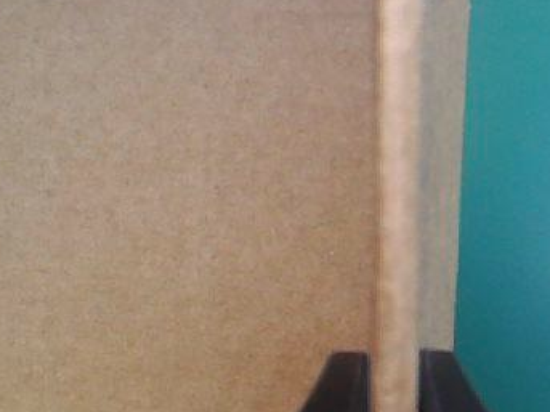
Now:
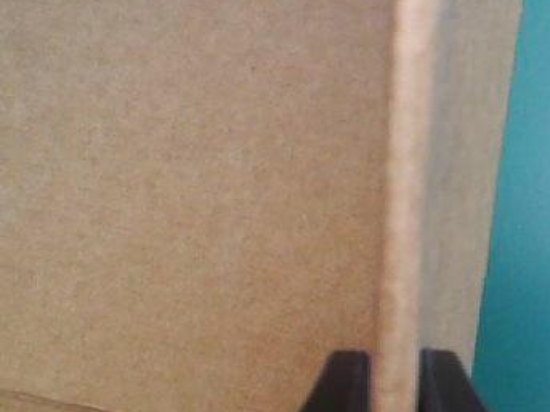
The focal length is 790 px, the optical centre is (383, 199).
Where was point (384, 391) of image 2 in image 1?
moved
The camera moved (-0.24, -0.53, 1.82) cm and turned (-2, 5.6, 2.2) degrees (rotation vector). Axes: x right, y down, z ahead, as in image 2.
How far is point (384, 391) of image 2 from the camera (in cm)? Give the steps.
In image 1: it moved, so can't triangulate
Depth by eye ≈ 9.8 cm
